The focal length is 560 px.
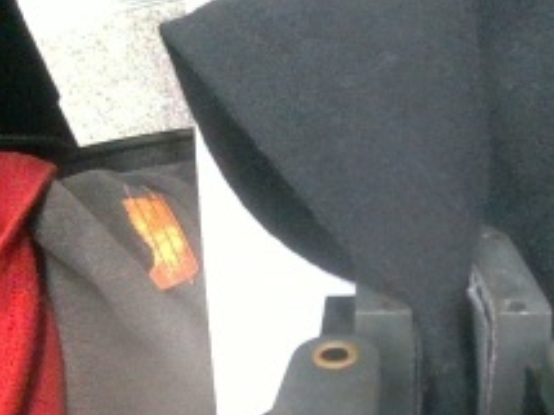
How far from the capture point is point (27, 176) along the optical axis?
254 millimetres

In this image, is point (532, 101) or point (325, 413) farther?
point (532, 101)

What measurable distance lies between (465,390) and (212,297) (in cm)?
6.2

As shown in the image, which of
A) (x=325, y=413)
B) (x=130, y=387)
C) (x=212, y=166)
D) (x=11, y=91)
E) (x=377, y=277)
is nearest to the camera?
(x=325, y=413)

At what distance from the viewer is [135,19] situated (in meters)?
1.236

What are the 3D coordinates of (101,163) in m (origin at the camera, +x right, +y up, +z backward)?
(-0.105, 0.027, -0.371)

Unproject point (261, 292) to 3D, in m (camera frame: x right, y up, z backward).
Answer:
(-0.002, -0.016, -0.105)

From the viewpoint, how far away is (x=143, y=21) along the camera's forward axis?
1230mm

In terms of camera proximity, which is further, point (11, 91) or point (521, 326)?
point (11, 91)

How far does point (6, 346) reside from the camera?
0.200 metres

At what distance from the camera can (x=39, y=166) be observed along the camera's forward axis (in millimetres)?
264

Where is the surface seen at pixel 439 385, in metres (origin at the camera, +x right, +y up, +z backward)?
(0.025, -0.027, -0.082)

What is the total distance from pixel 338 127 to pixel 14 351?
15.0cm

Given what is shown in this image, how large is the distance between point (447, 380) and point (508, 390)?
0.011 metres

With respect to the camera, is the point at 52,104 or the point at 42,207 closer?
the point at 42,207

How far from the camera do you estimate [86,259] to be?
0.241 metres

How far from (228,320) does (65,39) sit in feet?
4.083

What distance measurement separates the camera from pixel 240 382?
95 mm

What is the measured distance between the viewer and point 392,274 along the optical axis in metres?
0.086

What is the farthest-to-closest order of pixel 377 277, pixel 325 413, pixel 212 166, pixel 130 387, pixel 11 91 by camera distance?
pixel 11 91 > pixel 130 387 > pixel 212 166 > pixel 377 277 > pixel 325 413

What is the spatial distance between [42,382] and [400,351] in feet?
0.534

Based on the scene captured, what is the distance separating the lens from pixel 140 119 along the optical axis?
1093 millimetres

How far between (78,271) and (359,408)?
204mm
